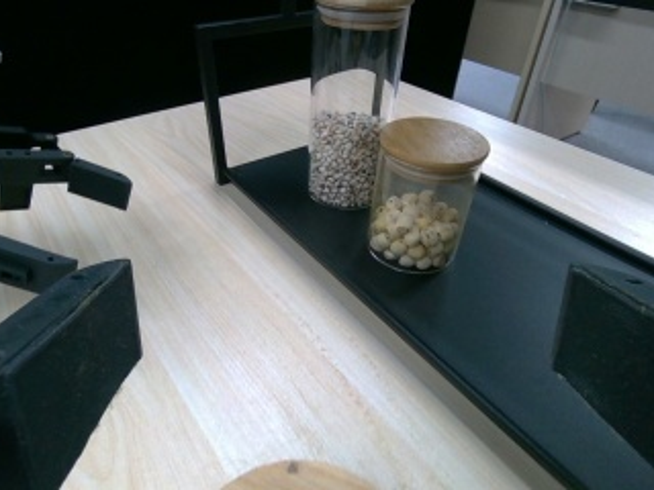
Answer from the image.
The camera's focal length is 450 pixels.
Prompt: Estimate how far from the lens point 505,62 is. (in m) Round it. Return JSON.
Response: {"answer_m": 1.91}

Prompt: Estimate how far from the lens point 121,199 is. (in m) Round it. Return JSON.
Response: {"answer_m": 0.32}

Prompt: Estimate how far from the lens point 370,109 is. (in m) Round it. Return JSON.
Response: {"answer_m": 0.37}

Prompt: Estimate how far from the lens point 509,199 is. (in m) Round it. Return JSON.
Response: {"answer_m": 0.44}

